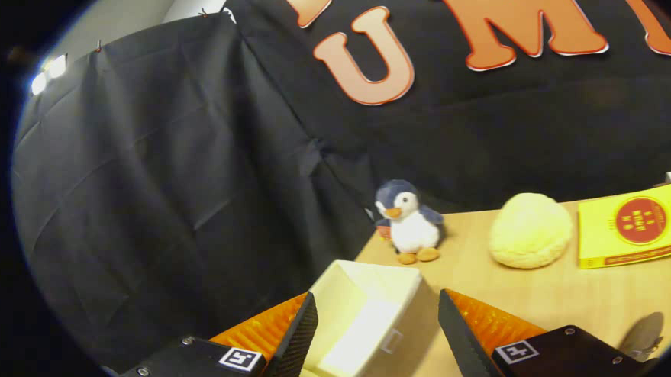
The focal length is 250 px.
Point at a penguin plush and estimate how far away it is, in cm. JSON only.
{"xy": [416, 220], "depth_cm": 57.5}
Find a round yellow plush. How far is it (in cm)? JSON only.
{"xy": [531, 226], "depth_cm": 38.4}
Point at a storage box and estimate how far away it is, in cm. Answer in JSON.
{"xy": [362, 291], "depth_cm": 50.6}
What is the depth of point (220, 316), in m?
0.652
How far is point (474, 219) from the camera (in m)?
0.643
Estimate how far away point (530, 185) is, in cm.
60.0
